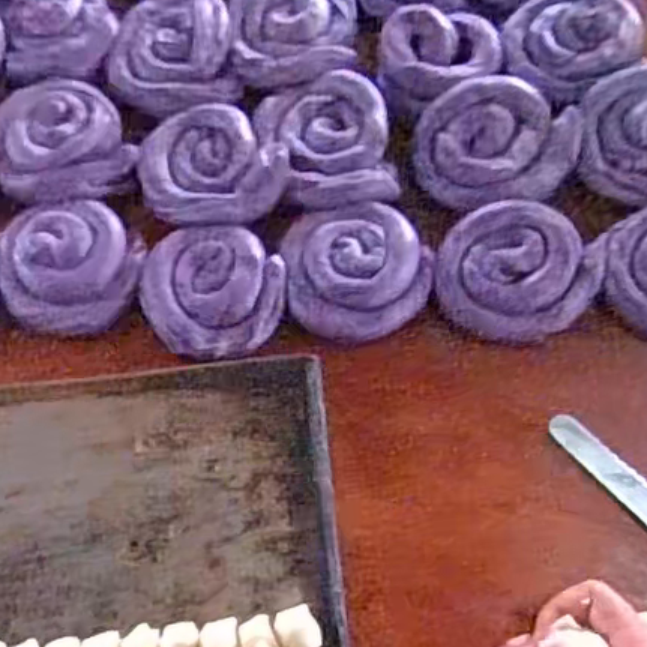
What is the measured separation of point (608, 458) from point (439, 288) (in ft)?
0.585

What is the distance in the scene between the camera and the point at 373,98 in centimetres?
75.0

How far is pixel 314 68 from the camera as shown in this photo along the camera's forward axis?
0.779 metres

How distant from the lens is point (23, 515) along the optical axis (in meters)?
0.647

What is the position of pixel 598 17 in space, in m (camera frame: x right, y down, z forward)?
(0.224, -0.244, 0.786)

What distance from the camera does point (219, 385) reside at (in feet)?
2.176

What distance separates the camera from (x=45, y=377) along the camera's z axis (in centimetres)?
67.2

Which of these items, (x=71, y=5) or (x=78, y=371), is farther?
(x=71, y=5)

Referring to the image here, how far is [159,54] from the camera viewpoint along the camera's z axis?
790 mm

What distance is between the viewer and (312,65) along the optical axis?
77.9cm

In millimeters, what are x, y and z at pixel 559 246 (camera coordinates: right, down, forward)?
(175, -53, 682)

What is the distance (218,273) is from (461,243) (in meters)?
0.185

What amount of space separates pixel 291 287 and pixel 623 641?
35.7 centimetres

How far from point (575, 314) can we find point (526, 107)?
176 millimetres

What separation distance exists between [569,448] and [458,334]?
12.0 cm

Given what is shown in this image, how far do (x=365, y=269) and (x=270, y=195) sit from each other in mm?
105

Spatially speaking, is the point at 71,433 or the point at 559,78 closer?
the point at 71,433

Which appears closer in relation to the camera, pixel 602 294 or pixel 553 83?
pixel 602 294

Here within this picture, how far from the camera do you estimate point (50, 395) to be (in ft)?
2.194

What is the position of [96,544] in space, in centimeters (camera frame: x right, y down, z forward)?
(-17.5, 17.0, 64.9)

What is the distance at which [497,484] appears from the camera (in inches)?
25.36
